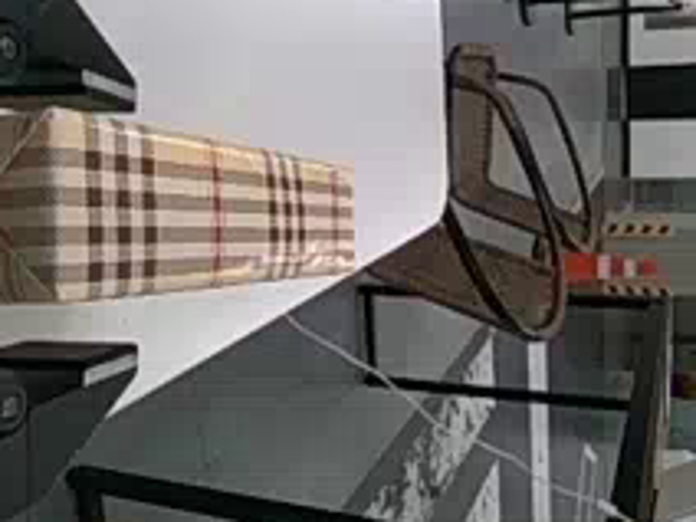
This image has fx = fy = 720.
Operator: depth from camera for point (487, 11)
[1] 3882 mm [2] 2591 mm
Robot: [1]
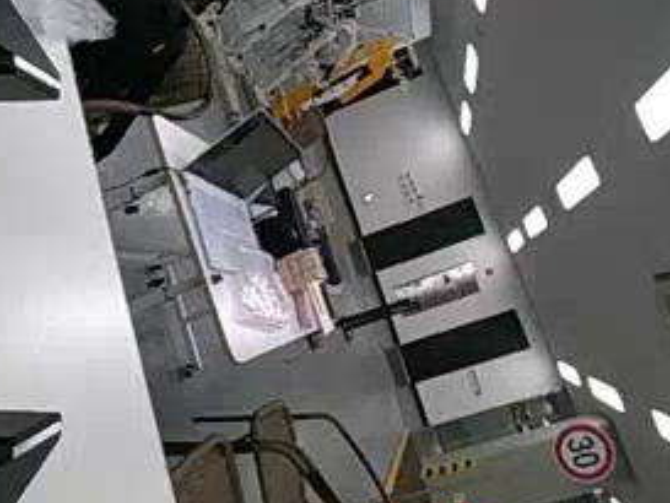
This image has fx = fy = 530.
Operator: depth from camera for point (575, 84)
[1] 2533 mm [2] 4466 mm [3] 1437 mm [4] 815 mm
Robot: [2]
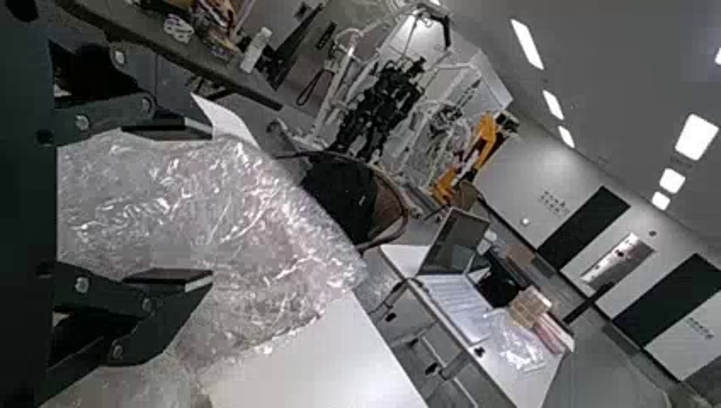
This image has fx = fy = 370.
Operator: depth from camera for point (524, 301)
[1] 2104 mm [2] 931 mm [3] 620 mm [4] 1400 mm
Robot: [4]
